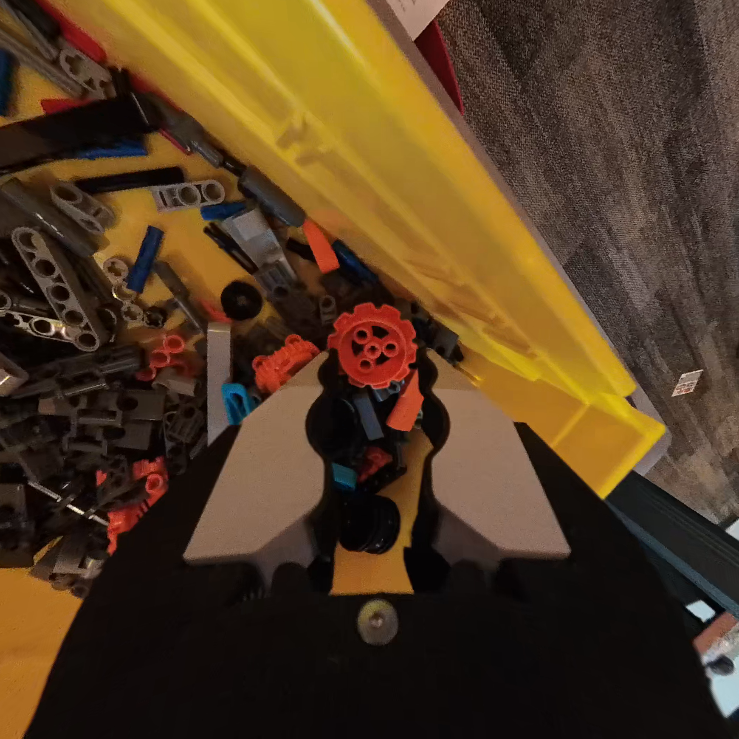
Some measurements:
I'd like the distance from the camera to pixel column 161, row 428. about 151 millimeters
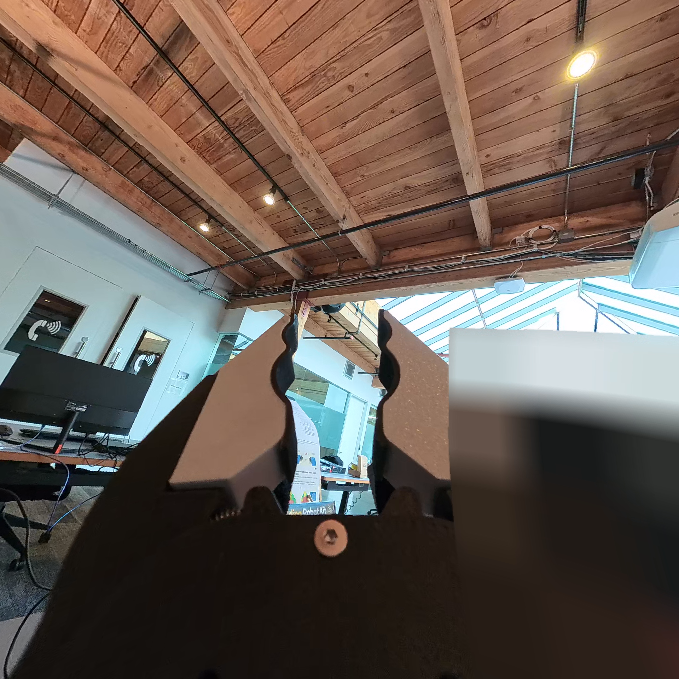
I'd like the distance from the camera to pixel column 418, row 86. about 1961 millimeters
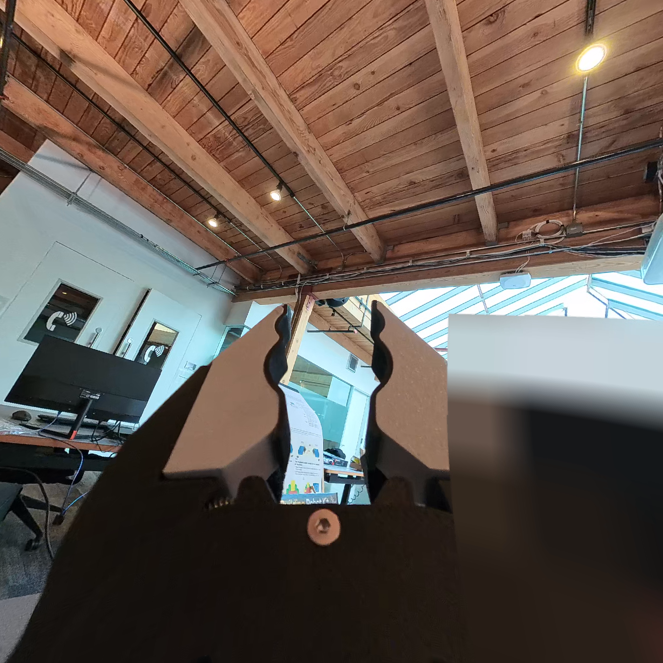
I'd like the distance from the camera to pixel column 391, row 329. about 110 millimeters
